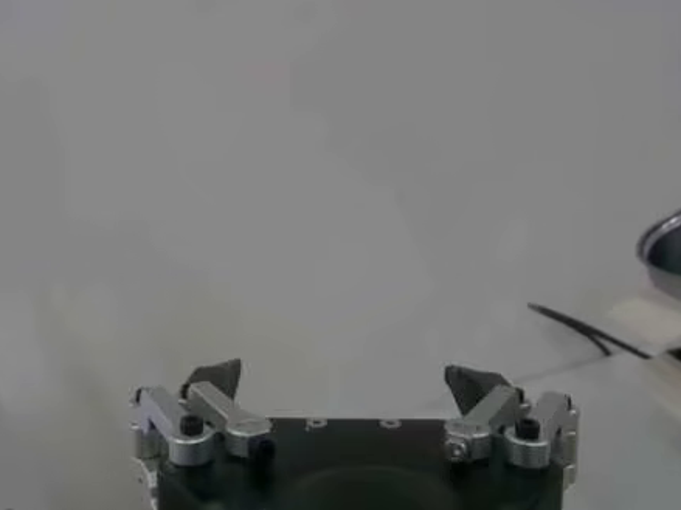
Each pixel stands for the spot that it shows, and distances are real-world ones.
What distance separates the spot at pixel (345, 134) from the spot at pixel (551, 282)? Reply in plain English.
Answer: Straight-line distance, the spot at pixel (345, 134) to the spot at pixel (551, 282): 335mm.
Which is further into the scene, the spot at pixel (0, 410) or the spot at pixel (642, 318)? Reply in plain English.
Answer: Between the spot at pixel (0, 410) and the spot at pixel (642, 318), the object deeper in the scene is the spot at pixel (0, 410).
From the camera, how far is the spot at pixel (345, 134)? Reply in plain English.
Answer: The spot at pixel (345, 134) appears at a camera distance of 647mm.
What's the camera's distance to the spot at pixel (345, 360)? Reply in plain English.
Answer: The z-distance from the camera to the spot at pixel (345, 360) is 701mm.
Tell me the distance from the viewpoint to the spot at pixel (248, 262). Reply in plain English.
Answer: The picture puts the spot at pixel (248, 262) at a depth of 673mm.
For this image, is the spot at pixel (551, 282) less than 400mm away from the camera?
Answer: No.
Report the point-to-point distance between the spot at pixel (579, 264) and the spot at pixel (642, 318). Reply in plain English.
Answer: The distance from the spot at pixel (579, 264) to the spot at pixel (642, 318) is 315mm.
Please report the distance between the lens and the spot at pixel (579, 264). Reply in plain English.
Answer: In this image, the depth of the spot at pixel (579, 264) is roughly 687mm.
